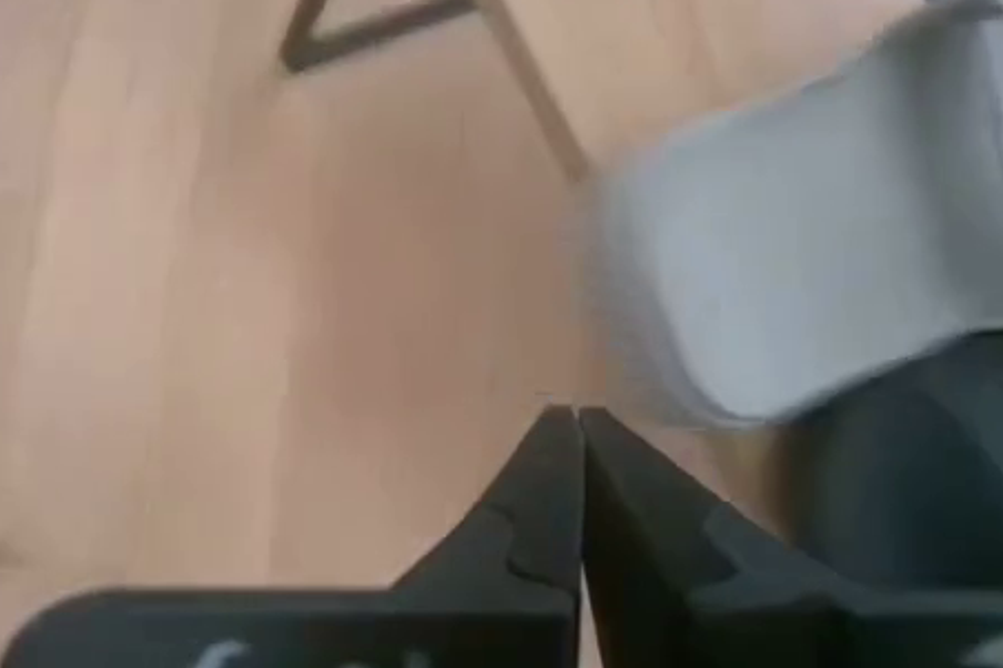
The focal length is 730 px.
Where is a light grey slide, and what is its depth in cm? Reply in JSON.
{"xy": [868, 218], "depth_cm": 20.9}
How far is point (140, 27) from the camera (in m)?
0.28
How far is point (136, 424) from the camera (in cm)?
26.9
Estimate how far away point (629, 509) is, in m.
0.07
